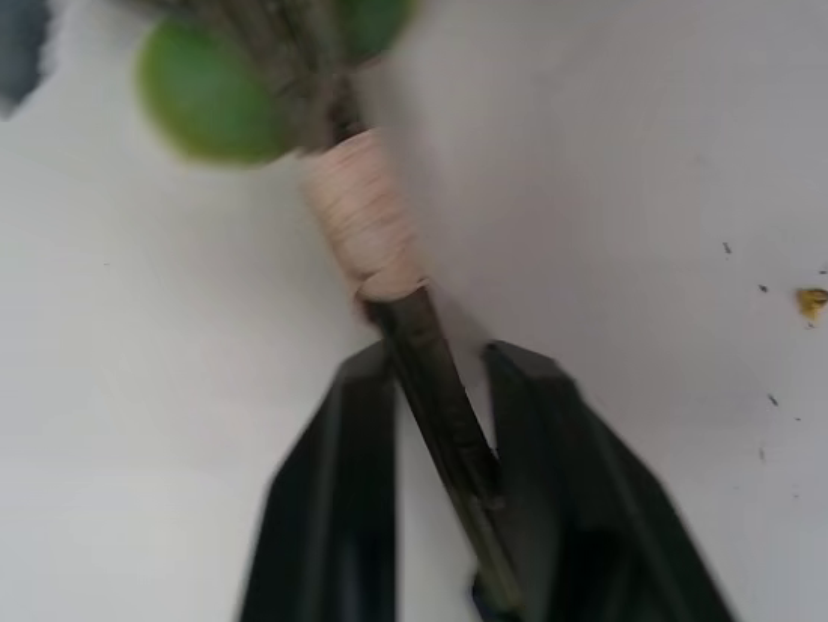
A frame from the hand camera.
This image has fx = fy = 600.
Looking at the pale raffia wrap, how wide is it?
1.3 cm
Report the depth value at the pale raffia wrap.
9.0 cm
How long is the pale raffia wrap?
2.4 cm
